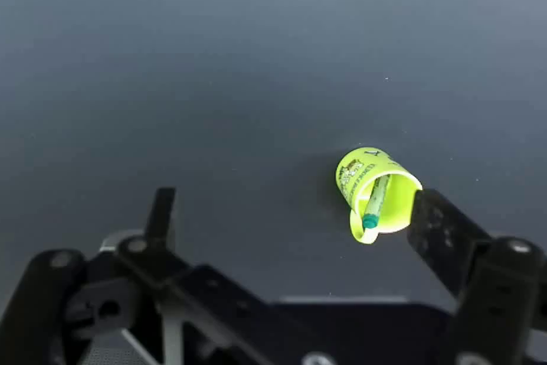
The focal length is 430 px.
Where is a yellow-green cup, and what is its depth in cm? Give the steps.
Location: (366, 165)
Edges: (367, 147), (393, 231)
Size in the image = √((393 − 367)² + (231 − 147)²) = 88 px
Physical size ≈ 11.9 cm
Depth = focal length × physical size ÷ size in the image = 430 × 11.9 ÷ 88 = 58.1 cm
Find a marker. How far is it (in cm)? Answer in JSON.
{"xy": [374, 206], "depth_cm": 55.1}
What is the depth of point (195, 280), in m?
0.094
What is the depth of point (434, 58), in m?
0.583
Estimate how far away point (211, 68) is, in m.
0.581
